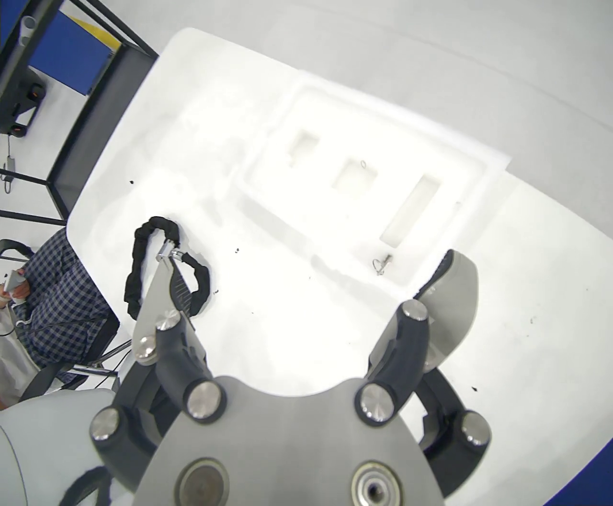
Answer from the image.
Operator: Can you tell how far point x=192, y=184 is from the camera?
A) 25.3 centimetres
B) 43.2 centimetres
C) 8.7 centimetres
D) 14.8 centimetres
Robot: B
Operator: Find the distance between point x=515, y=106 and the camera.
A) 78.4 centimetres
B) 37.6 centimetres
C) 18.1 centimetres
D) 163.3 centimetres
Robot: A
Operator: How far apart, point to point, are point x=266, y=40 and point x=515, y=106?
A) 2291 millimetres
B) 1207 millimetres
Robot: B
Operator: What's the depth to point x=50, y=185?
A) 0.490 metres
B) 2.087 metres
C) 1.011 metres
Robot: C
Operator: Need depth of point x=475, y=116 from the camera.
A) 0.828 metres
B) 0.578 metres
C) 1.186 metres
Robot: A
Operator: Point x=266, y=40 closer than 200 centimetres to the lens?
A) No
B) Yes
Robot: B
